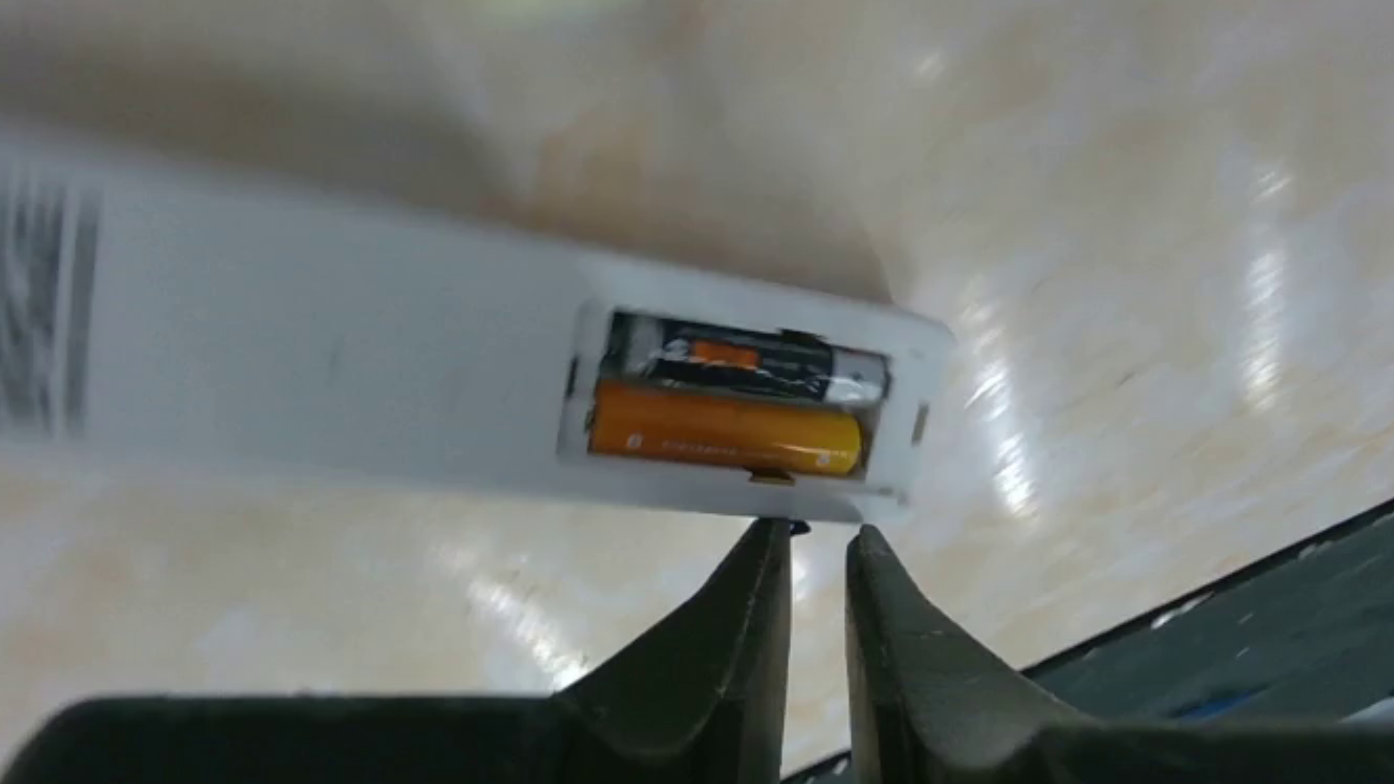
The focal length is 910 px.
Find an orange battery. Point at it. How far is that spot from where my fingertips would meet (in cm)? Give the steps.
Where the fingertips would meet: at (811, 548), depth ≈ 14.9 cm
Orange battery: at (650, 424), depth ≈ 13.5 cm
Ahead = object depth - fingertip depth = 13.5 - 14.9 = -1.4 cm
Right of the fingertips ≈ -2.4 cm
Down from the fingertips ≈ -2.0 cm
Straight-line distance = sqrt(ahead^2 + right^2 + down^2) = sqrt((-1.4)^2 + (-2.4)^2 + (-2.0)^2) = 3.4 cm
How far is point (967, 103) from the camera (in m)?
0.141
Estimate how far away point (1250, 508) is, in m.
0.239
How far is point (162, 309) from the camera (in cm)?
10.4
